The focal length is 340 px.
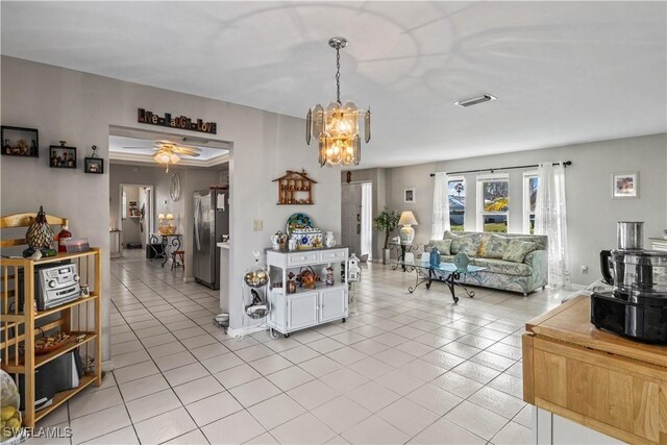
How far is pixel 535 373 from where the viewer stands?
1007 mm

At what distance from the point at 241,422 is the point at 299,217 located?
239 centimetres

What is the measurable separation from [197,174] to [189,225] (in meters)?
1.06

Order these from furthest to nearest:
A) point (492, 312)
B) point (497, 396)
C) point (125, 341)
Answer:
point (492, 312)
point (125, 341)
point (497, 396)

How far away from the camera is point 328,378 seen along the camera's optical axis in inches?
109

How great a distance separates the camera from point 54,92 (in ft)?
8.79

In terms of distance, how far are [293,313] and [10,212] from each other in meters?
2.51

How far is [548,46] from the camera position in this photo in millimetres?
2412

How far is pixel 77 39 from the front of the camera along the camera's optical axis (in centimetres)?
229

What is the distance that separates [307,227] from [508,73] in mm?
2581

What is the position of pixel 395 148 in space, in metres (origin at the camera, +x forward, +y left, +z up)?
(6.17, -1.14, 1.36)

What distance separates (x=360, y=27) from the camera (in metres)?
2.14

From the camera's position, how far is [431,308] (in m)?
4.73

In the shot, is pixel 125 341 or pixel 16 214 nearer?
pixel 16 214

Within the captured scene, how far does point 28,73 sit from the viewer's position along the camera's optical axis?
2572mm

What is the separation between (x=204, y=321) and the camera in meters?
4.20

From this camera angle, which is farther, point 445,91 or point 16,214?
point 445,91

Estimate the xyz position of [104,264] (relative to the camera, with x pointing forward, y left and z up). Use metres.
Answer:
(2.89, 1.96, -0.36)

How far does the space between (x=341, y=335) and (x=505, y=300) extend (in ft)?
9.69

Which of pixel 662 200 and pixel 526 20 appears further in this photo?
pixel 662 200

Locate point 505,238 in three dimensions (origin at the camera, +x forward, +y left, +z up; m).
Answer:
(6.26, -3.21, -0.29)

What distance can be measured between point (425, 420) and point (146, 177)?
9777mm

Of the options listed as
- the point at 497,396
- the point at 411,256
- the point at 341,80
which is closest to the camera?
the point at 497,396
